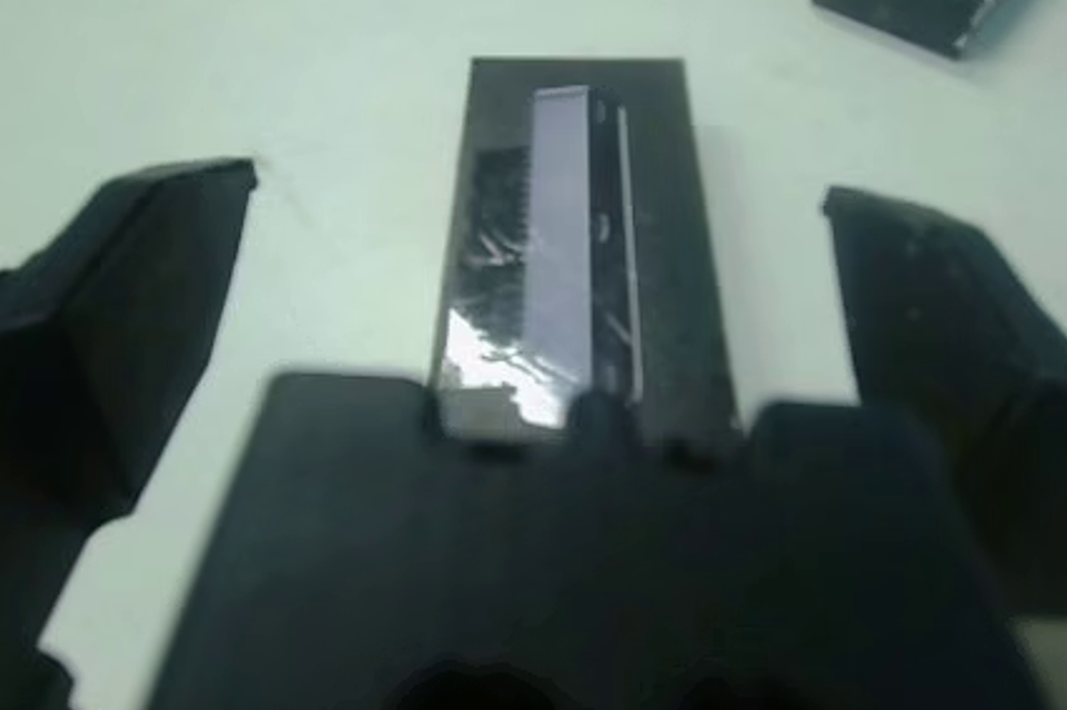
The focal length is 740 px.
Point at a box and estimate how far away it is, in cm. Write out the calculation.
Pixel: (578, 277)
Edges: (447, 254), (710, 258)
Size in the image = sqrt((710 - 447)^2 + (258 - 254)^2) = 263 px
Real size ≈ 5.2 cm
Depth = focal length * real size / size in the image = 740 * 5.2 / 263 = 14.6 cm
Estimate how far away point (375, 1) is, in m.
0.242
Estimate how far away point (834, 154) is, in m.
0.197
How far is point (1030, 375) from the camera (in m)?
0.071
